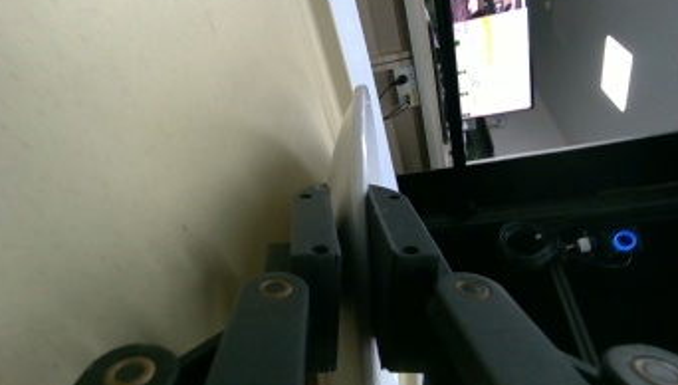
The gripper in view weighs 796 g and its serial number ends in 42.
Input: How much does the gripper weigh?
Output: 796 g
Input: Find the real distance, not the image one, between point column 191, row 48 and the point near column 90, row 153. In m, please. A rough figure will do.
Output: Around 0.05 m
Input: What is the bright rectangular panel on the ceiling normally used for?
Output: Lighting the room
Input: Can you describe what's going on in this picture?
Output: A dark two-jawed gripper is holding a thin, pale object edge-on beside a cream-coloured surface. The view is tilted sideways, with a lit screen, a bright ceiling light and some plugged-in cables in the background. A small glowing ring stands out against the dark area on the right.
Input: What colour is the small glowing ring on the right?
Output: Blue
